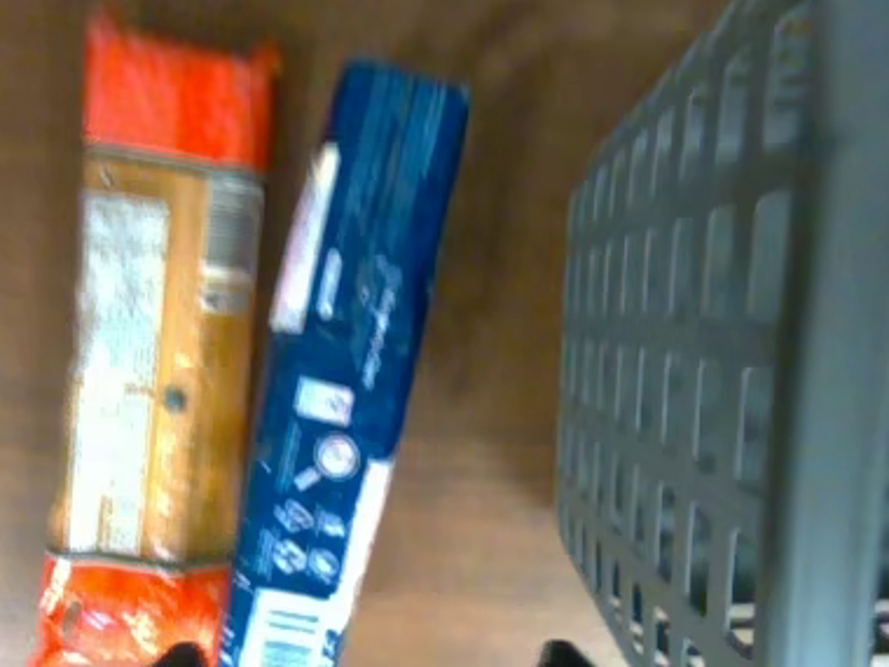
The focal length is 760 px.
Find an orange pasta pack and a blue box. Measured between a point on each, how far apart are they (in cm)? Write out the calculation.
Orange pasta pack: pixel (174, 97), depth ≈ 32.2 cm
Blue box: pixel (370, 211), depth ≈ 30.4 cm
Difference across the image ≈ 10.0 cm
Depth difference = 32.2 - 30.4 = 1.8 cm
Straight-line distance = √(difference across the image² + depth difference²) = √(10.0² + 1.8²) = 10.2 cm
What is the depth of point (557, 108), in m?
0.376
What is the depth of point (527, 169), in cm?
37.8
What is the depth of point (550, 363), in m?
0.392
